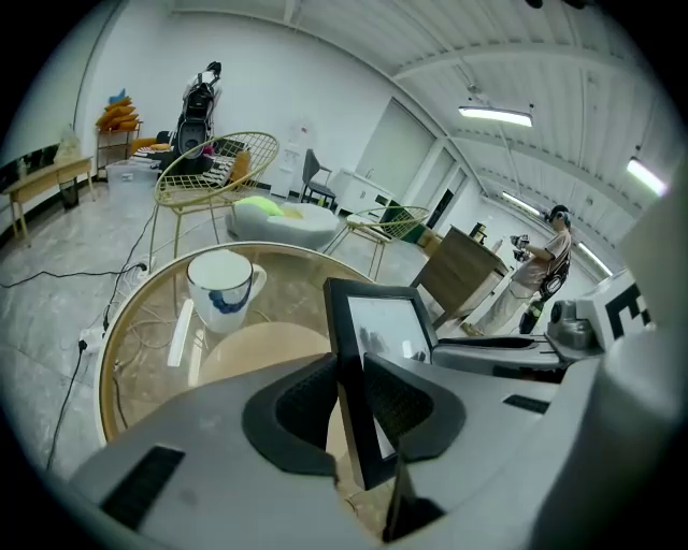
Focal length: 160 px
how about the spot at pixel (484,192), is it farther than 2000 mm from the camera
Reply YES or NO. YES
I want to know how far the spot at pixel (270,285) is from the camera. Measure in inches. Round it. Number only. 17
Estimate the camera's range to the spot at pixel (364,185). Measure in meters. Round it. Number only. 2.50
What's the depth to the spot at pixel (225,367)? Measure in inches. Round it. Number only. 13
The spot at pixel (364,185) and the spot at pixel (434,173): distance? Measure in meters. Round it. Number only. 2.29
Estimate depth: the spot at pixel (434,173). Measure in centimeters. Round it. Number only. 335
